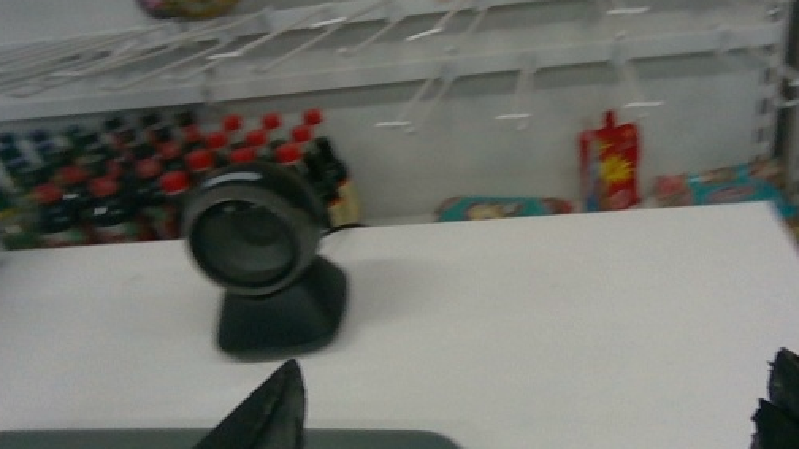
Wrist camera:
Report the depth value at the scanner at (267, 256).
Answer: 45 centimetres
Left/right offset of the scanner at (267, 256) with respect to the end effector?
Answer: 16 centimetres left
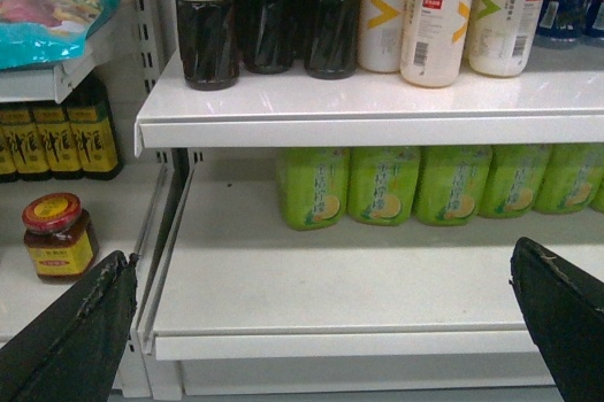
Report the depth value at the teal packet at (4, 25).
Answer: 43 centimetres
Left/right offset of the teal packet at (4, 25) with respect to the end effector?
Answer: 26 centimetres left
